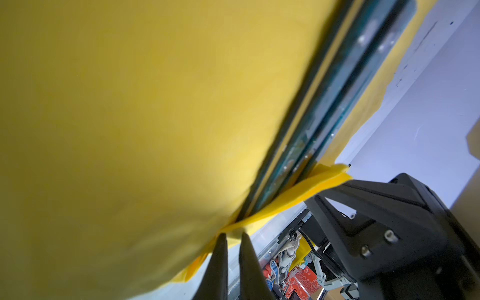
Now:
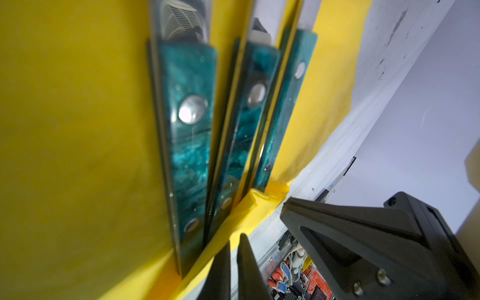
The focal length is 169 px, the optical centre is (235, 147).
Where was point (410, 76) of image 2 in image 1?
[409, 92]
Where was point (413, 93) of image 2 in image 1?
[410, 109]
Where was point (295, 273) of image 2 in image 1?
[283, 272]
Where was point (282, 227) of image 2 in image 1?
[289, 218]
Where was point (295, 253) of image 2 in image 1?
[285, 252]
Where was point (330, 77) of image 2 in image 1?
[385, 64]
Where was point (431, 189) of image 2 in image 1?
hidden
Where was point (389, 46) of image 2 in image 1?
[414, 54]
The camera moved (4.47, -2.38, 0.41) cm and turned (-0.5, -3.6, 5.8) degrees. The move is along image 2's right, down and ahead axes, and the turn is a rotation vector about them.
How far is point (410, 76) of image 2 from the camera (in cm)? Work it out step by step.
In image 1: (409, 92)
Lens distortion: small
Corrected for the turn = (409, 92) rotated by (0.5, 3.6, -5.8) degrees = (426, 67)
Parallax in x = 426 − 410 = 16 px
Pixels from centre = 426 − 235 = 191 px
Depth = (focal length × move right − pixels from centre × move ahead) ÷ parallax = (169 × 4.47 − 191 × 0.41) ÷ 16 = (755.43 − 78.31) ÷ 16 = 677.12 ÷ 16 = 42.3 cm
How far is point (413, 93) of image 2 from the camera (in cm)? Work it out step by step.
In image 1: (410, 109)
Lens distortion: small
Corrected for the turn = (410, 109) rotated by (0.5, 3.6, -5.8) degrees = (429, 85)
Parallax in x = 429 − 413 = 16 px
Pixels from centre = 429 − 235 = 194 px
Depth = (focal length × move right − pixels from centre × move ahead) ÷ parallax = (169 × 4.47 − 194 × 0.41) ÷ 16 = (755.43 − 79.54) ÷ 16 = 675.89 ÷ 16 = 42.2 cm
